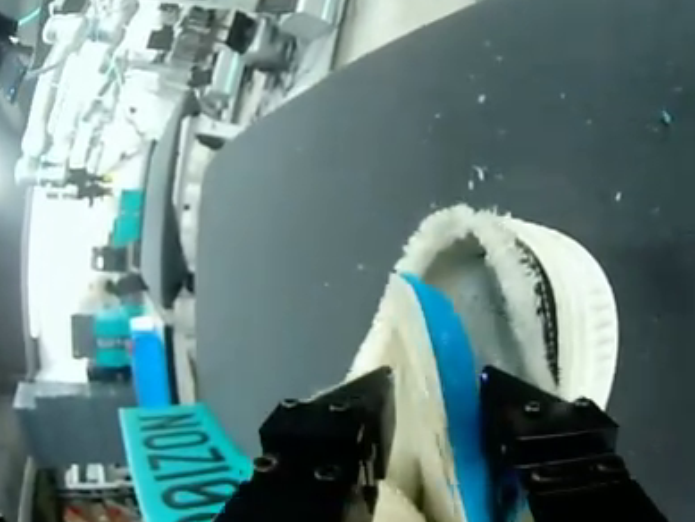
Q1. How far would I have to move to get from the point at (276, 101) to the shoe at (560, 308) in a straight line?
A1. The distance separating the point at (276, 101) and the shoe at (560, 308) is roughly 226.0 centimeters.

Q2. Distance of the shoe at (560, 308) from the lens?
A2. The estimated depth of the shoe at (560, 308) from the camera is 9.1 centimeters.

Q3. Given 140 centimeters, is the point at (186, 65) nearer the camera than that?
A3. No.

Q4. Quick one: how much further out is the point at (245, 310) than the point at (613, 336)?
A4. The point at (245, 310) sits deeper in the scene than the point at (613, 336), by 29.2 centimeters.

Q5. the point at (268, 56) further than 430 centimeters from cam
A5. No.

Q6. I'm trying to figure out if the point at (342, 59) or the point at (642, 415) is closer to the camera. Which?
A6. In this photo, of the point at (342, 59) and the point at (642, 415), the one closer to the camera is the point at (642, 415).

